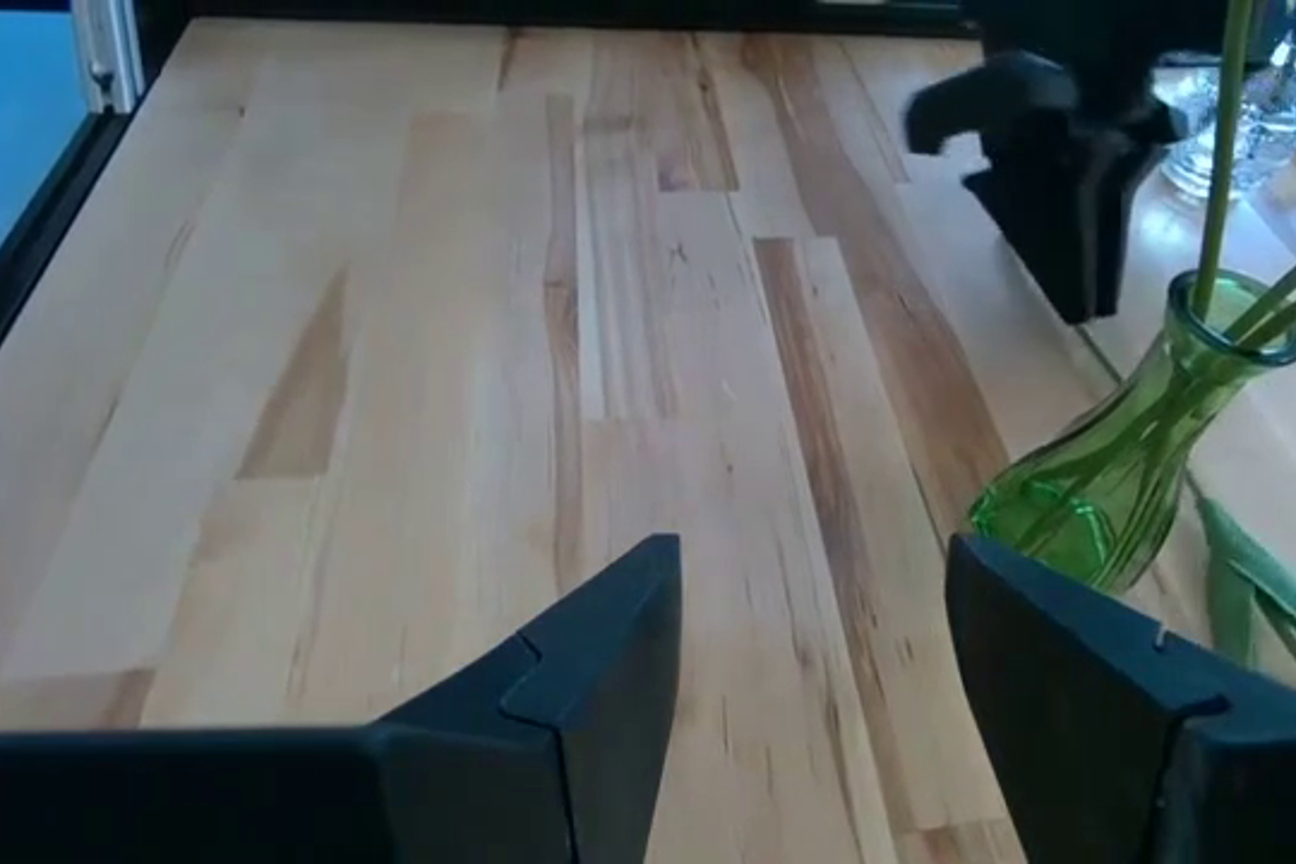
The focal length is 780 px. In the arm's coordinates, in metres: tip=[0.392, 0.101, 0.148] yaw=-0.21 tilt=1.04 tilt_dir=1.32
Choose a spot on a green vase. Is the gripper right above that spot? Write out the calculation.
Green vase: at (1081, 505)
Where the gripper would land: (747, 832)
Offset right in the picture ≈ 0.106 m
Offset up in the picture ≈ 0.090 m
Picture right, in the arm's axes = (cos(yaw), sin(yaw)) = (cos(-0.21), sin(-0.21)) = (0.978, -0.208)
Picture up, in the arm's axes = (-sin(yaw), cos(yaw)) = (0.208, 0.978)
Move = offset right · picture right + offset up · picture up = 0.106 · (0.978, -0.208) + 0.090 · (0.208, 0.978) = (0.122, 0.066) m
New position = tip + move = (0.392, 0.101) + (0.122, 0.066) = (0.514, 0.167) m
Distance to move = √(0.122² + 0.066²) = 0.139 m
Lined up (within 0.02 m)? 0.139 ≥ 0.02, so no
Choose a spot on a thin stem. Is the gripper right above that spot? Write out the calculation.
Thin stem: at (1203, 301)
Where the gripper would land: (747, 832)
Offset right in the picture ≈ 0.112 m
Offset up in the picture ≈ 0.104 m
Picture right, in the arm's axes = (cos(yaw), sin(yaw)) = (cos(-0.21), sin(-0.21)) = (0.978, -0.208)
Picture up, in the arm's axes = (-sin(yaw), cos(yaw)) = (0.208, 0.978)
Move = offset right · picture right + offset up · picture up = 0.112 · (0.978, -0.208) + 0.104 · (0.208, 0.978) = (0.131, 0.078) m
New position = tip + move = (0.392, 0.101) + (0.131, 0.078) = (0.523, 0.179) m
Distance to move = √(0.131² + 0.078²) = 0.152 m
Lined up (within 0.02 m)? 0.152 ≥ 0.02, so no
